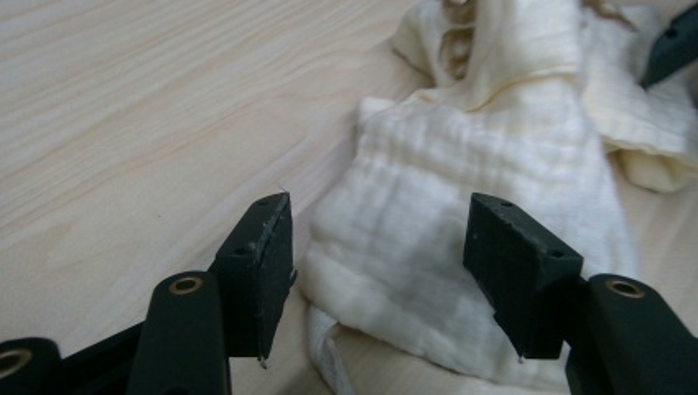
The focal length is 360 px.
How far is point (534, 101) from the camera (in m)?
0.10
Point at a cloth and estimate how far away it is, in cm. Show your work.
Pixel: (493, 135)
Edge pixels: (360, 122), (627, 233)
Span in the image = √((627 - 360)² + (233 - 122)²) = 289 px
True span ≈ 8.1 cm
Distance = focal length × true span / span in the image = 360 × 8.1 / 289 = 10.1 cm
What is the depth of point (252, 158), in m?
0.14
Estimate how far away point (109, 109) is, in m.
0.14
